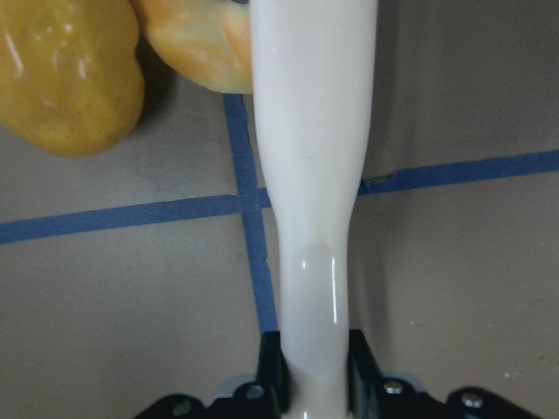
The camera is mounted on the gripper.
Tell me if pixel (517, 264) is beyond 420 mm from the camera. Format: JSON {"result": false}
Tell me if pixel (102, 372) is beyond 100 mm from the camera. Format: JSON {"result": true}
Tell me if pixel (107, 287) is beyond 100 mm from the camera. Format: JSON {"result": true}
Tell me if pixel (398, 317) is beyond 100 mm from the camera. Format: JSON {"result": true}
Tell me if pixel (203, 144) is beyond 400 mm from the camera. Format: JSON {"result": false}
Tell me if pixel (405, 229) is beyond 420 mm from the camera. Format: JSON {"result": false}
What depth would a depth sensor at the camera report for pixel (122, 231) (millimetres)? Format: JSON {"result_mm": 196}
